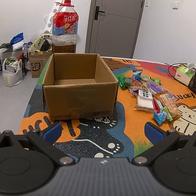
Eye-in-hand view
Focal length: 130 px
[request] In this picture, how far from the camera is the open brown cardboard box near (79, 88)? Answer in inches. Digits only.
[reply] 9.4
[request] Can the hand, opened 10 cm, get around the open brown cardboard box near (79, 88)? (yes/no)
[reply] No.
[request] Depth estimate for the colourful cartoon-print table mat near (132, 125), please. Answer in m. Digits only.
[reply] 0.303
